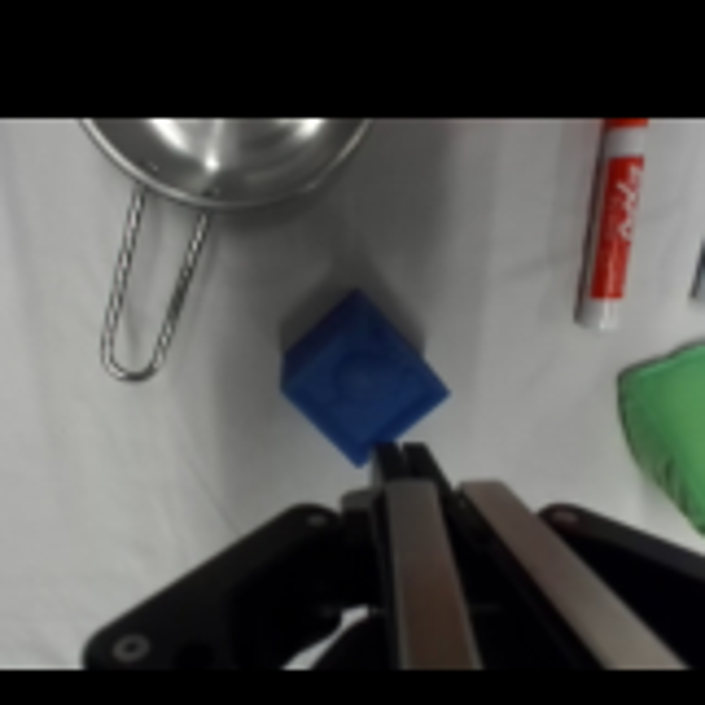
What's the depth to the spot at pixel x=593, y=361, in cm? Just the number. 30.9
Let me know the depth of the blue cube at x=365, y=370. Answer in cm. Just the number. 24.4
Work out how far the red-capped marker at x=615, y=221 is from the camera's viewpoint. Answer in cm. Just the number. 27.8
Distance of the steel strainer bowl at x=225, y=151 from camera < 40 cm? Yep.
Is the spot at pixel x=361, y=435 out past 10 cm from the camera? Yep.
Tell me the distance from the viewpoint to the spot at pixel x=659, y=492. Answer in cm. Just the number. 33.5
